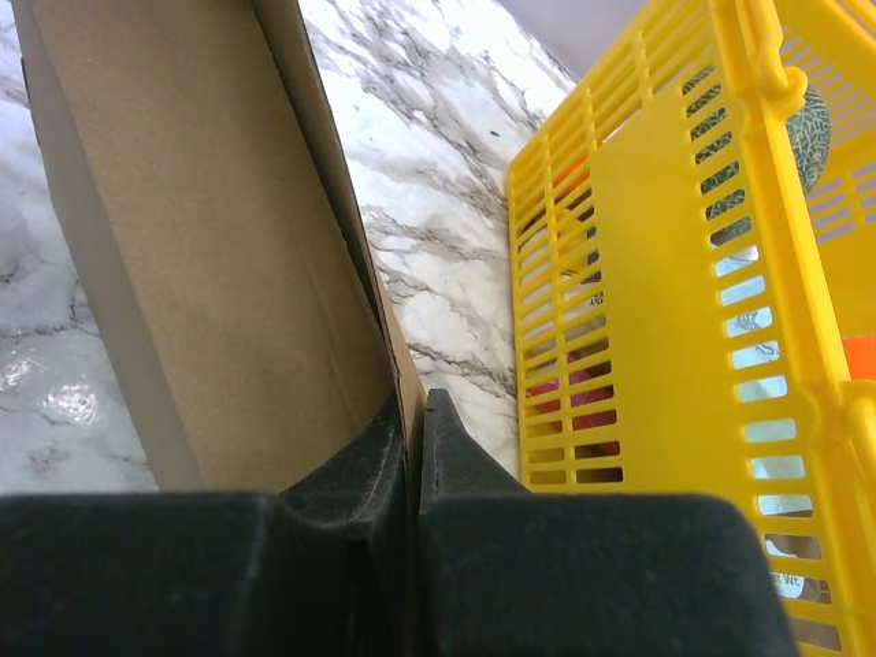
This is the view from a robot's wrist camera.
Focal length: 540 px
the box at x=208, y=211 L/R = left
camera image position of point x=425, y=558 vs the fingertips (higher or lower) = lower
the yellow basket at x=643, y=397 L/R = right
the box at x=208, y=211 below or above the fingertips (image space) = above
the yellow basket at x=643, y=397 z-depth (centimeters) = 29
